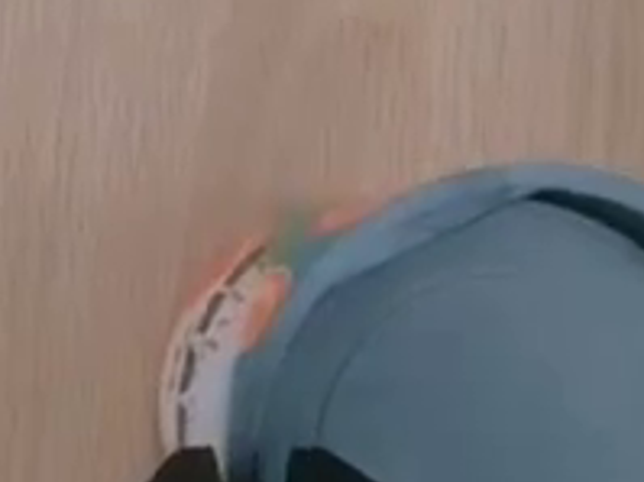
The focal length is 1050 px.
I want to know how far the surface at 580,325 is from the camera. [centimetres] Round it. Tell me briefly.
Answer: About 12 cm.
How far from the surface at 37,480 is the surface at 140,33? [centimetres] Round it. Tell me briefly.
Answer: Around 7 cm, point to point.
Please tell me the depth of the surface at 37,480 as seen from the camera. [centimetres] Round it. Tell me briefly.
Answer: The camera is 15 cm from the surface at 37,480.
